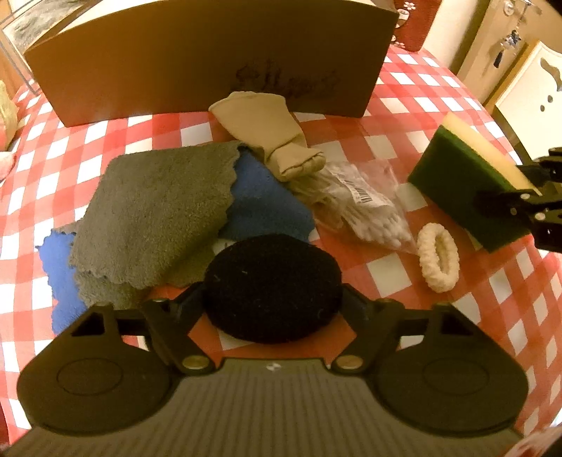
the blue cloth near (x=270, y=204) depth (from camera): 6.6 inches
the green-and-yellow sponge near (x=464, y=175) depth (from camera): 6.0 inches
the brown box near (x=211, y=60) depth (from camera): 7.2 inches
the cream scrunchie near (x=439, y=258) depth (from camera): 6.7 inches
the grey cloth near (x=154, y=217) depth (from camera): 6.0 inches
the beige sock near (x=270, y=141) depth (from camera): 6.9 inches
